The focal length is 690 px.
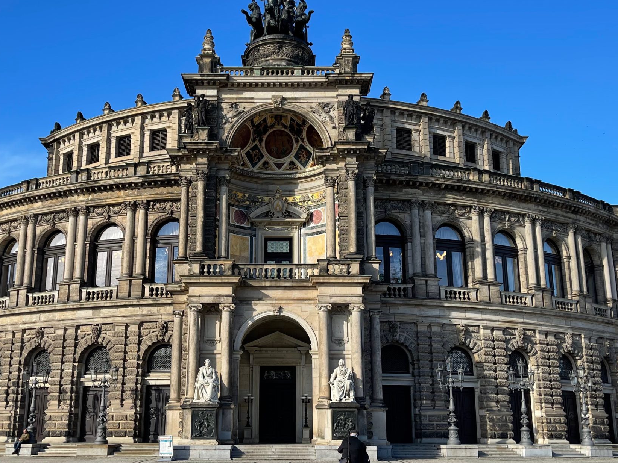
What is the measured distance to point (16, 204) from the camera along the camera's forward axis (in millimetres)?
46073

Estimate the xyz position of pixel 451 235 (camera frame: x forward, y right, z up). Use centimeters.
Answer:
(4364, 896, -22)

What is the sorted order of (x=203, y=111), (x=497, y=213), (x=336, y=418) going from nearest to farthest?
(x=336, y=418)
(x=203, y=111)
(x=497, y=213)

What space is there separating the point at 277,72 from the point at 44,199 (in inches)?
714

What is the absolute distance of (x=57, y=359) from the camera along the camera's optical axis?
41171 millimetres

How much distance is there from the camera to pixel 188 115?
38253 millimetres

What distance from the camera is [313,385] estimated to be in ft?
110

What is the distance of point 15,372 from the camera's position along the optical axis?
41.9 m

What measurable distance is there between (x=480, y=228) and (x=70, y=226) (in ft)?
85.6

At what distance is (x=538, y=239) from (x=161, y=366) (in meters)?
25.1

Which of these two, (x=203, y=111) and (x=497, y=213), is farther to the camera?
(x=497, y=213)

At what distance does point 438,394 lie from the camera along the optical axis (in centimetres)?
3968

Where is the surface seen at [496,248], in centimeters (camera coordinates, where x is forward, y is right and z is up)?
(4452, 1196, -109)

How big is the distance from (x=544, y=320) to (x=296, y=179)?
1778 centimetres

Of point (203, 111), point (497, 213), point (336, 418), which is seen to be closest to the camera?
point (336, 418)

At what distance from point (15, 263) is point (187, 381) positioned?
19330 mm

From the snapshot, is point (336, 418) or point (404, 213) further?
point (404, 213)

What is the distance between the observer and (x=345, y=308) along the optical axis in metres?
33.8

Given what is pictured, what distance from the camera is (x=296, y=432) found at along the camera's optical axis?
3705cm

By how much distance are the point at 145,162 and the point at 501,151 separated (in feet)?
86.8

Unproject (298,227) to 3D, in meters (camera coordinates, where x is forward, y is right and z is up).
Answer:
(40.17, -0.61, 0.24)

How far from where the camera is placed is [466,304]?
4127 centimetres

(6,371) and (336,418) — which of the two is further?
(6,371)
